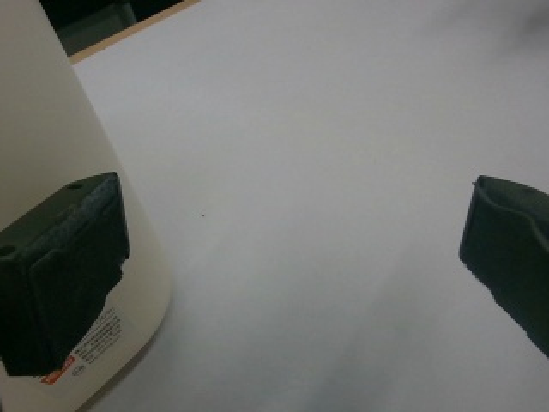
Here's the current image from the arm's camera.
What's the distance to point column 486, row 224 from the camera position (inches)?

roughly 3.3 inches

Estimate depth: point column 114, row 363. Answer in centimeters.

roughly 13.1 centimeters

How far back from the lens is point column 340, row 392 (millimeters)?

roughly 125 millimeters

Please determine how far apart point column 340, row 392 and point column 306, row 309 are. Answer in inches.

roughly 1.3 inches

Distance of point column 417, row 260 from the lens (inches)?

roughly 6.2 inches

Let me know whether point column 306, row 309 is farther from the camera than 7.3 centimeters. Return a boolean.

true

